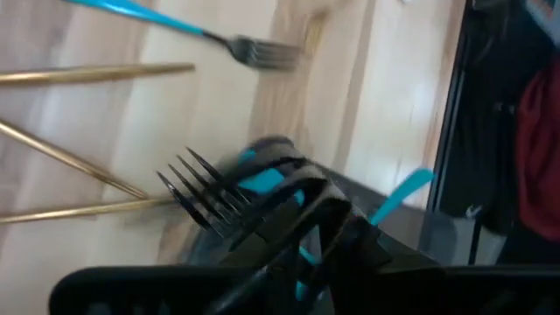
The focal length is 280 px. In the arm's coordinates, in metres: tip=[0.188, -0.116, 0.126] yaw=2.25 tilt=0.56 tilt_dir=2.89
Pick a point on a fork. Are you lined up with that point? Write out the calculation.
Fork: at (263, 55)
Where the gripper would land: (222, 180)
Gap right in the picture ≈ 0.035 m
Gap up in the picture ≈ 0.104 m
Picture right, in the arm's axes = (cos(yaw), sin(yaw)) = (cos(2.25), sin(2.25)) = (-0.628, 0.778)
Picture up, in the arm's axes = (-sin(yaw), cos(yaw)) = (-0.778, -0.628)
Move = gap right × picture right + gap up × picture up = 0.035 × (-0.628, 0.778) + 0.104 × (-0.778, -0.628) = (-0.103, -0.038) m
Target = tip + move = (0.188, -0.116) + (-0.103, -0.038) = (0.085, -0.154) m
Distance to move = √((-0.103)² + (-0.038)²) = 0.110 m
Lined up (within 0.02 m)? 0.110 ≥ 0.02, so no
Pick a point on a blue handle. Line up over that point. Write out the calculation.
Blue handle: at (150, 16)
Where the gripper would land: (222, 180)
Gap right in the picture ≈ -0.050 m
Gap up in the picture ≈ 0.119 m
Picture right, in the arm's axes = (cos(yaw), sin(yaw)) = (cos(2.25), sin(2.25)) = (-0.628, 0.778)
Picture up, in the arm's axes = (-sin(yaw), cos(yaw)) = (-0.778, -0.628)
Move = gap right × picture right + gap up × picture up = -0.050 × (-0.628, 0.778) + 0.119 × (-0.778, -0.628) = (-0.061, -0.114) m
Target = tip + move = (0.188, -0.116) + (-0.061, -0.114) = (0.127, -0.230) m
Distance to move = √((-0.061)² + (-0.114)²) = 0.129 m
Lined up to begin with (within 0.02 m)? 0.129 ≥ 0.02, so no
